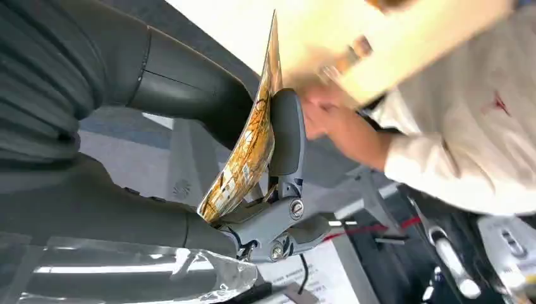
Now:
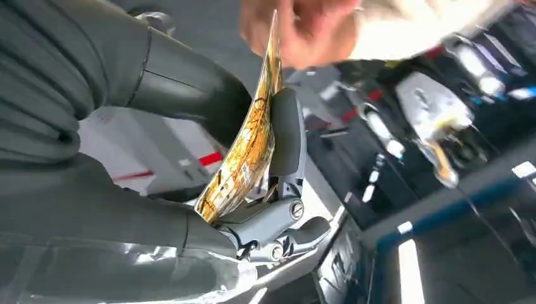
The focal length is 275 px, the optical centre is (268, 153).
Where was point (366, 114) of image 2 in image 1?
[435, 239]
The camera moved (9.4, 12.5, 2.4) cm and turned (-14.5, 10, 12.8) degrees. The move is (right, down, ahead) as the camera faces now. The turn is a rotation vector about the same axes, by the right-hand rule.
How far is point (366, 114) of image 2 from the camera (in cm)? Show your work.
Same point in image 1: (435, 239)
Lens distortion: small
Without the rotation = (435, 239) rotated by (14.5, -10, -12.8) degrees = (377, 134)
Shift in y = 134 - 114 = 20 px
Pixels from centre = 134 - 153 = -19 px
Depth = (focal length × move down - pixels from centre × move ahead) / shift = (275 × 12.5 - (-19) × 2.4) / 20 = (3437.5 - (-45.6)) / 20 = 3483.1 / 20 = 174.2 cm
